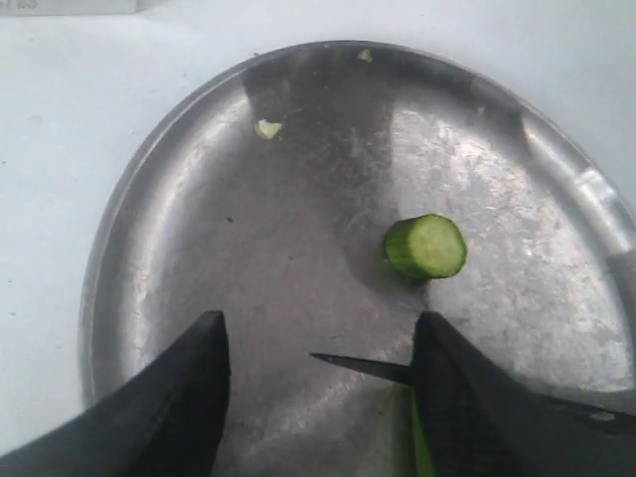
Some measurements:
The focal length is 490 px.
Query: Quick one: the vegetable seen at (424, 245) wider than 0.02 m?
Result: yes
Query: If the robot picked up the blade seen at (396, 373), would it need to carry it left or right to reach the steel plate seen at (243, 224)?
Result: left
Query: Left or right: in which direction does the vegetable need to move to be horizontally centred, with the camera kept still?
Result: left
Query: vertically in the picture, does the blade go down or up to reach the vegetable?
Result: up
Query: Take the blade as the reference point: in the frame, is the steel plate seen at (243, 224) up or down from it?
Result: up
